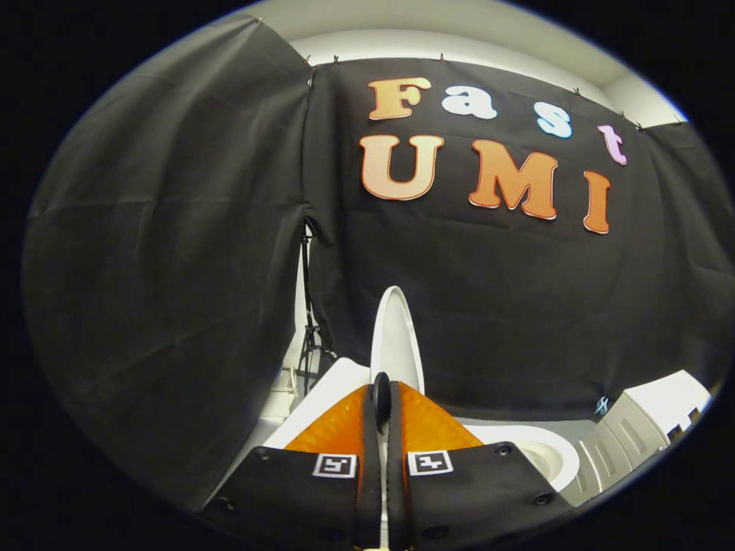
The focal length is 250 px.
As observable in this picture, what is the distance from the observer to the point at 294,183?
105.6 centimetres

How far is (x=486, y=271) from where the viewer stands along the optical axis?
0.987 metres

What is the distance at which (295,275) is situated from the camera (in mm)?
1205

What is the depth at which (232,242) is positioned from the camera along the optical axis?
2.530 feet

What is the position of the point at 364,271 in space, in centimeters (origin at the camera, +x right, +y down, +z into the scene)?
(-1.7, -2.3, 120.2)

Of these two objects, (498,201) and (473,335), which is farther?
(473,335)

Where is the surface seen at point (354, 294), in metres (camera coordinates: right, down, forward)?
(-0.065, 0.110, 1.281)

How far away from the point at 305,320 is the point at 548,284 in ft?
4.125

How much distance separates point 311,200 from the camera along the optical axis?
3.755 ft

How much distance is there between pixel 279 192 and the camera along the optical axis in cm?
96.6

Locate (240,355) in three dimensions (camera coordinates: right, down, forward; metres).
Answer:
(-0.506, 0.353, 0.854)

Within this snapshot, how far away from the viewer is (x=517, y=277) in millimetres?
950

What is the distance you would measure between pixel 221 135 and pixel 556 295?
4.950ft

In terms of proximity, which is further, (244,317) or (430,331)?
(430,331)

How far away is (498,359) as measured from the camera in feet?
3.454

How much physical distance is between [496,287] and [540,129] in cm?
93.3

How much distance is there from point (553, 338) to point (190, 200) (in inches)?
62.42

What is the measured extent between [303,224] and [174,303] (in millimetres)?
754

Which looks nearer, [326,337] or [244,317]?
[244,317]

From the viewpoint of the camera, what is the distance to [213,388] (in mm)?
690

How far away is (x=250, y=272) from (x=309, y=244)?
1.350 feet
